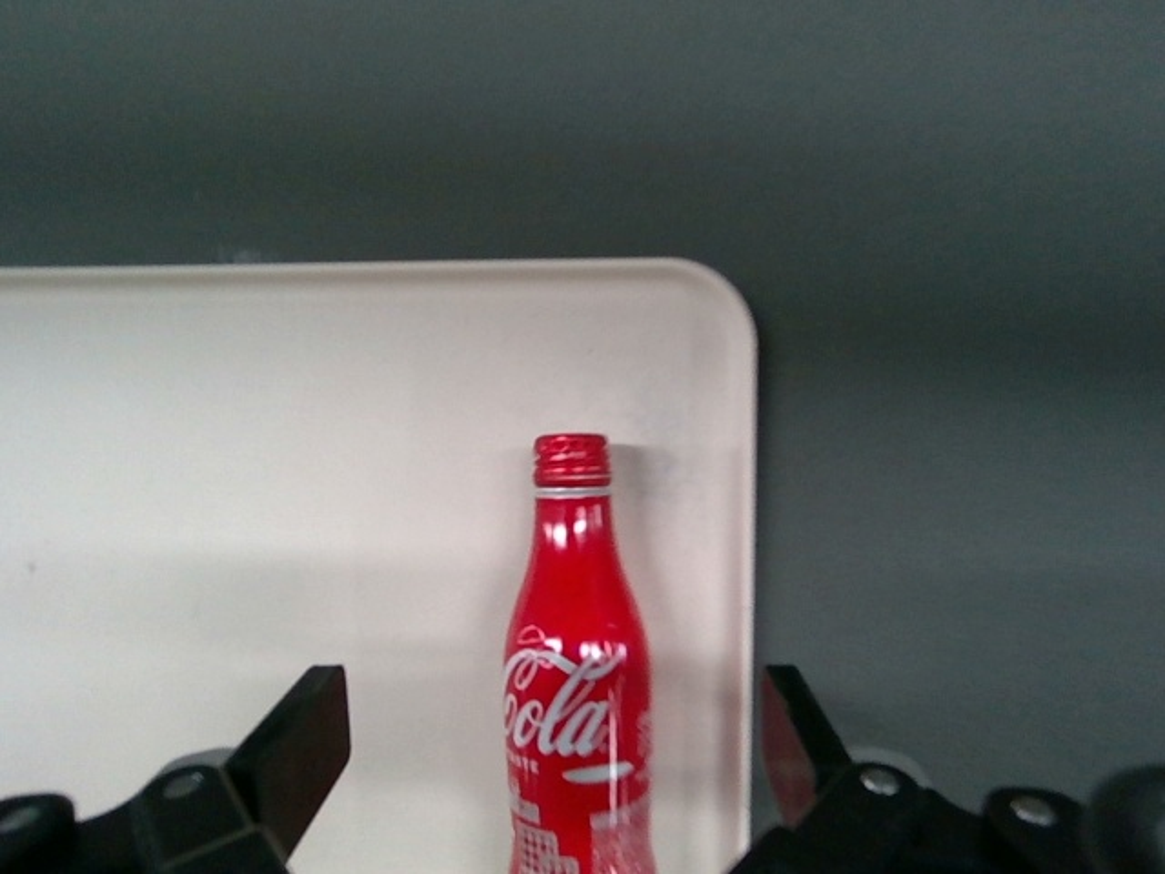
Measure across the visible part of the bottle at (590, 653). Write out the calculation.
Real size ≈ 5.1 cm
Opposite edges: (504, 655), (646, 652)
Size in pixels = √((646 - 504)² + (655 - 652)²) = 142 px
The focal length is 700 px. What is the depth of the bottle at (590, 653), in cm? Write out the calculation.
Distance = focal length × real size / size in pixels = 700 × 5.1 / 142 = 25.1 cm
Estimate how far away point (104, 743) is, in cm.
30.3
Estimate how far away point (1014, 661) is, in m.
0.27
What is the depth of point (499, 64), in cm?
30.5
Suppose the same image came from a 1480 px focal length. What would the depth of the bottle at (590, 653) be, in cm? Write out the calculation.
Distance = focal length × real size / size in pixels = 1480 × 5.1 / 142 = 53.2 cm
